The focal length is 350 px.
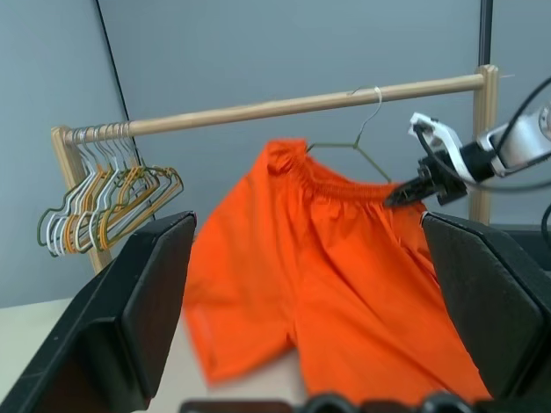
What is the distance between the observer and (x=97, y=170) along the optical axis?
651 mm

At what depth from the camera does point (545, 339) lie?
0.06 m

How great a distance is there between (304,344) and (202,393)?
139 millimetres

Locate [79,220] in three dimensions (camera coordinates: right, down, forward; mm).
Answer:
(-313, 23, 551)

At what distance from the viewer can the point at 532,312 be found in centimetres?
6.2

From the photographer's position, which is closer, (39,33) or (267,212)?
(267,212)

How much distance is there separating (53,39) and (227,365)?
3.538 ft

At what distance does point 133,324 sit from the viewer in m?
0.07

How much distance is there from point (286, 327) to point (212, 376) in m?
0.11

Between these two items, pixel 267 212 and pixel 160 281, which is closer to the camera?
pixel 160 281

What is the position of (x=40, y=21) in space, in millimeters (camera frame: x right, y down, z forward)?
(-658, -520, 962)

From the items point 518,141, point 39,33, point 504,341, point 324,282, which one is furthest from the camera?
point 39,33

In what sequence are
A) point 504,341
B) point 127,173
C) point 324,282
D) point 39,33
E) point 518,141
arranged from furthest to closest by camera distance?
point 39,33 → point 127,173 → point 324,282 → point 518,141 → point 504,341

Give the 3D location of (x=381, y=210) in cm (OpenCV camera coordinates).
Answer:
(14.9, 0.5, 48.8)

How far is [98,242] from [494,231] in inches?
22.88

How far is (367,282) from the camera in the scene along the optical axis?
0.47 m

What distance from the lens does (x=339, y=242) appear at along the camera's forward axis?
0.51m

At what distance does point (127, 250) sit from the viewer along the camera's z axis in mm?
76

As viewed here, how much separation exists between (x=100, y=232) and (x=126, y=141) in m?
0.18

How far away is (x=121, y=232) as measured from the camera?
24.46 inches

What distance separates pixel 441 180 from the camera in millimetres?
424

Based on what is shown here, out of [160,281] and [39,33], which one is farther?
[39,33]

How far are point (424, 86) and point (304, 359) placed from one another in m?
0.45
